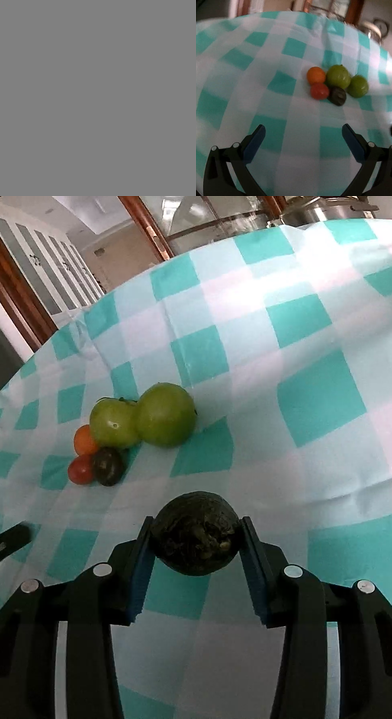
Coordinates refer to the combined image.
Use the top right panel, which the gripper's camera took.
The teal-and-white checked tablecloth at pixel (277, 105) lies at a distance from the red tomato at pixel (319, 93) of about 3.2 inches.
The estimated width of the orange fruit at pixel (316, 75) is 1.7 inches.
A grasp on the red tomato at pixel (319, 93) requires a jaw opening of about 1.5 inches.
From the lens, the teal-and-white checked tablecloth at pixel (277, 105) is about 6.4 inches away.
The direct distance between the small dark fruit at pixel (338, 96) and the orange fruit at pixel (316, 75) works out to 2.6 inches.
